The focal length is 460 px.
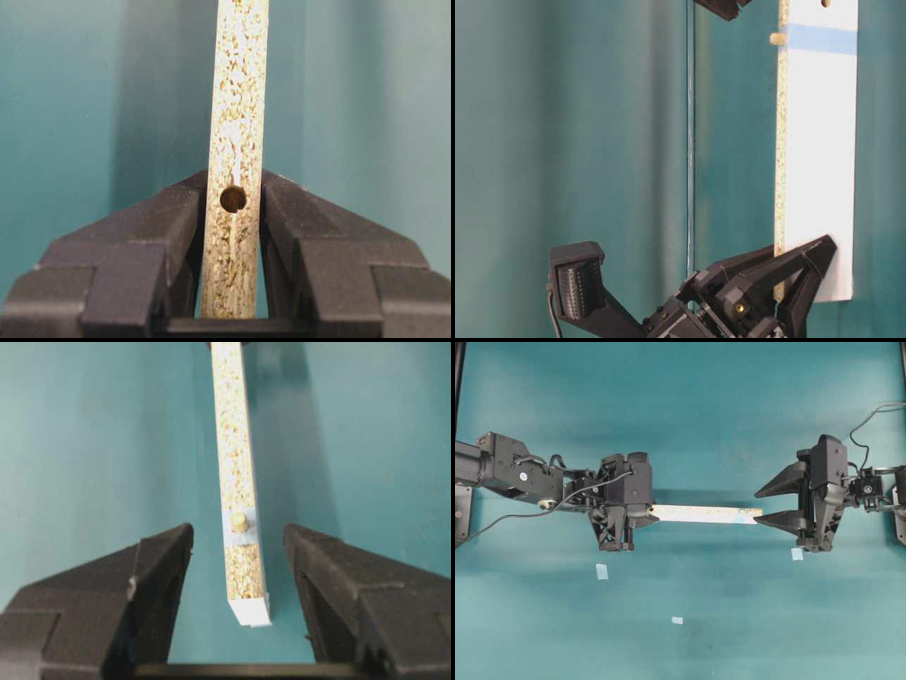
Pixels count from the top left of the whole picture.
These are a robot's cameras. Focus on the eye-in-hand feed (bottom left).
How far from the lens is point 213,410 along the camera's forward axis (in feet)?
0.962

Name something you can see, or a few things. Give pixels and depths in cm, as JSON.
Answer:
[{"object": "rod", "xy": [240, 521], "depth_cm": 18.6}]

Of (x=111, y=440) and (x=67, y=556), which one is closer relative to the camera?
(x=67, y=556)

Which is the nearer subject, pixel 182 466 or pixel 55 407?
pixel 182 466

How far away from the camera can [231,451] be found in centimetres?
20.8

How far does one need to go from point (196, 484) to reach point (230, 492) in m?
0.075

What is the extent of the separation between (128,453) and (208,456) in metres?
0.053

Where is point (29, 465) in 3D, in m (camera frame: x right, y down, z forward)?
(-0.127, -0.034, 0.301)

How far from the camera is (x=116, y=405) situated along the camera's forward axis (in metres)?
0.310

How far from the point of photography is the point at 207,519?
0.856ft

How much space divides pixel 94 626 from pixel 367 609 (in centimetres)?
5.0

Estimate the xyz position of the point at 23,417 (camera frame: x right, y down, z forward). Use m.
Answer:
(-0.139, -0.070, 0.320)

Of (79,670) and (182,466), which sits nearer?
(79,670)

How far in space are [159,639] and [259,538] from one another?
0.264 ft

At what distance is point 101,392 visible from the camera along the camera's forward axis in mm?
317

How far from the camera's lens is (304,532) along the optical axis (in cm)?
13.7

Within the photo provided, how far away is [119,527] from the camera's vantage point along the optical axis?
0.268 meters

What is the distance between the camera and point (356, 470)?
25.8 cm
